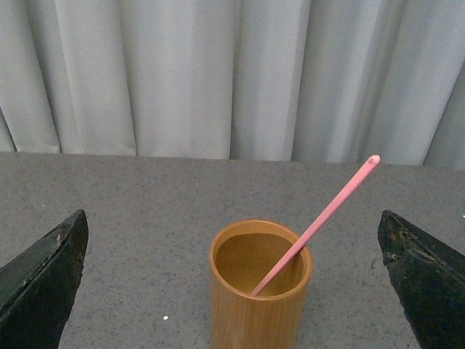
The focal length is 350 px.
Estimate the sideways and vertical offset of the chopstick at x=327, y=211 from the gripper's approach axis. 9.2 cm to the right and 11.4 cm down.
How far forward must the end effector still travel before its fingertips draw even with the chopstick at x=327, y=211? 13.2 cm.
